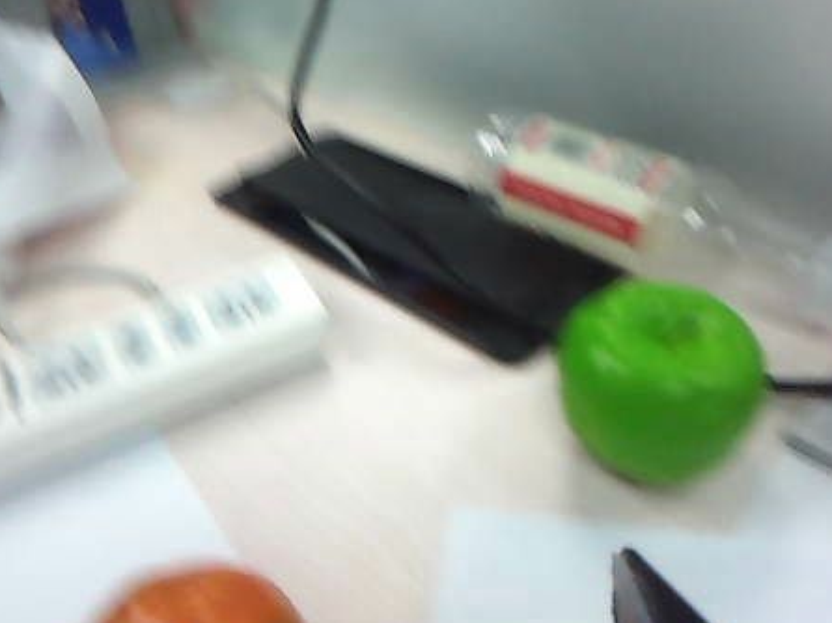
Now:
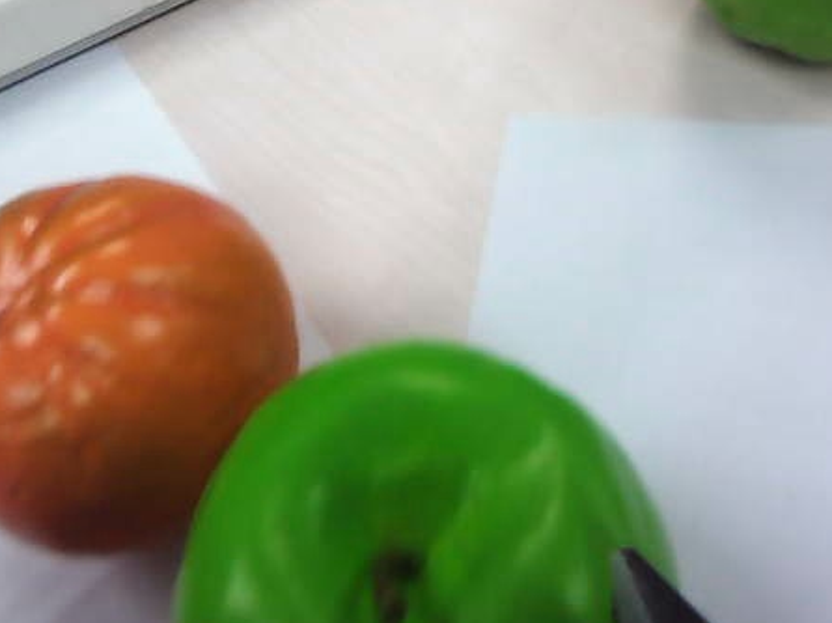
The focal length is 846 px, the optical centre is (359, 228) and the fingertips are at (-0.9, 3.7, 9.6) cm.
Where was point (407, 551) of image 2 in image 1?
out of view
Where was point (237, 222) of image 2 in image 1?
[285, 597]
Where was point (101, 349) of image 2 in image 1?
out of view
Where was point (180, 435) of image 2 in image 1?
out of view
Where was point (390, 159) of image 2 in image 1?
[367, 538]
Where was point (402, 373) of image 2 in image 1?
out of view
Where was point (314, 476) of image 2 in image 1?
out of view
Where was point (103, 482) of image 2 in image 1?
out of view
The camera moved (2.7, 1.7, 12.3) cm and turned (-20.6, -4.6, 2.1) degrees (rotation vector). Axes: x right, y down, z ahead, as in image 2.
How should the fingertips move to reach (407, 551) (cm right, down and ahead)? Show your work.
Match in image 1: out of view, so can't triangulate
Depth by eye ≈ 12.3 cm
Right of the camera = (x − centre x) × depth ÷ focal length = (407 − 359) × 12.3 ÷ 846 = 0.7 cm
Down from the camera = (y − centre y) × depth ÷ focal length = (551 − 228) × 12.3 ÷ 846 = 4.7 cm
Offset = (right, down, depth) − fingertips = (0.7, 4.7, 12.3) − (-0.9, 3.7, 9.6) = (1.6, 1.0, 2.7) cm
Between the fingers? no
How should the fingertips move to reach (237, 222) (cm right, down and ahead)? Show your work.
Match in image 1: (285, 597)
Lens distortion: small
With the camera's turn undone = (285, 597) rotated by (20.6, 4.6, -2.1) degrees = (364, 272)
Shift in x = 364 − 237 = 127 px
Pixels from centre = 364 − 359 = 5 px
Depth = (focal length × move right − pixels from centre × move ahead) ÷ shift = (846 × 2.7 − 5 × 12.3) ÷ 127 = (2284.2 − 61.5) ÷ 127 = 2222.7 ÷ 127 = 17.5 cm
Right of the camera = (x − centre x) × depth ÷ focal length = (237 − 359) × 17.5 ÷ 846 = -2.5 cm
Down from the camera = (y − centre y) × depth ÷ focal length = (222 − 228) × 17.5 ÷ 846 = -0.1 cm
Offset = (right, down, depth) − fingertips = (-2.5, -0.1, 17.5) − (-0.9, 3.7, 9.6) = (-1.6, -3.8, 7.9) cm
Between the fingers? no
